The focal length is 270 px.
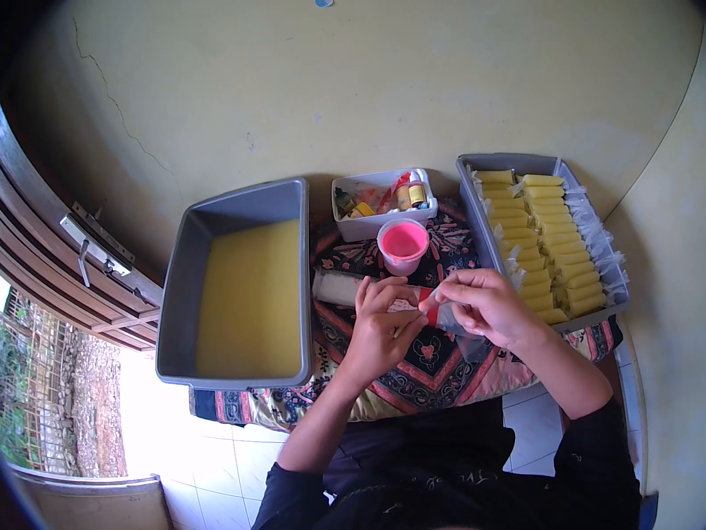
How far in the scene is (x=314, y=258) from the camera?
1.842 feet

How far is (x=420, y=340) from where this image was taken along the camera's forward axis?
18.18 inches

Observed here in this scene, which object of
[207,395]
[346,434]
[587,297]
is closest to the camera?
[587,297]

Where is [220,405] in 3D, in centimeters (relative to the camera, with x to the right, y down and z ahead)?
(-26.7, 26.9, 43.4)

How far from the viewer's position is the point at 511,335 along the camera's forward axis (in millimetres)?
255

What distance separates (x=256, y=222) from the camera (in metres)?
0.587

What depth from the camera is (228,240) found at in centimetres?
60.0

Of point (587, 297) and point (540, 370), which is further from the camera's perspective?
point (587, 297)

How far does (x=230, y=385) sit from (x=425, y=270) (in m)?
0.402

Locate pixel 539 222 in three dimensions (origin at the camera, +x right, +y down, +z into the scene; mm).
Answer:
(394, -96, 472)

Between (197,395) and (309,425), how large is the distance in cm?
29.3

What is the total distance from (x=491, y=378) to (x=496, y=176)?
41.9cm

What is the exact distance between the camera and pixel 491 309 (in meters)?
0.259

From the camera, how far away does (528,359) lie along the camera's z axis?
26.2 centimetres

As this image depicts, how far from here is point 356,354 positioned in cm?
31.3

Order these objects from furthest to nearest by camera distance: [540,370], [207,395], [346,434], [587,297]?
[346,434] → [207,395] → [587,297] → [540,370]

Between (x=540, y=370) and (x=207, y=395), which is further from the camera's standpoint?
(x=207, y=395)

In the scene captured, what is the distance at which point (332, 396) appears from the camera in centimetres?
31.9

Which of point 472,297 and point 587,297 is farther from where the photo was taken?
point 587,297

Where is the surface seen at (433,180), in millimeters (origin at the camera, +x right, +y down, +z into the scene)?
(192, -207, 616)

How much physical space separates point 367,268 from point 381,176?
7.65 inches

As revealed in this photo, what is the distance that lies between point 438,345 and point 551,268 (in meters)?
0.275

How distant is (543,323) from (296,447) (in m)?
0.366
